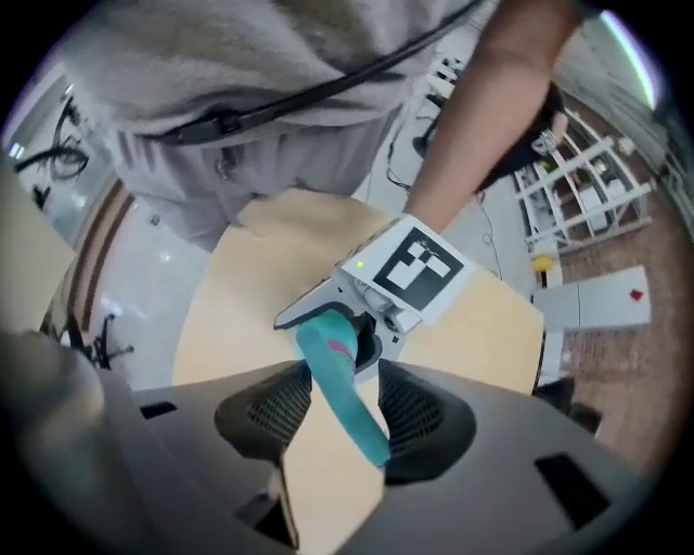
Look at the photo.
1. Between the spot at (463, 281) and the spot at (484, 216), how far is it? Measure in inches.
90
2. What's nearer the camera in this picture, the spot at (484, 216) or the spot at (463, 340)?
spot at (463, 340)
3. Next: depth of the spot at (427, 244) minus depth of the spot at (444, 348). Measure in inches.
-7
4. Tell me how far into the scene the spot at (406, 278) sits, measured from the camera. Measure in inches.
5
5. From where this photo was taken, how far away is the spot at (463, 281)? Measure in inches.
5
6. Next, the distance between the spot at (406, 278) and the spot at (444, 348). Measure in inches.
11
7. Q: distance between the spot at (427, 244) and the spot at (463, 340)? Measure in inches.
13
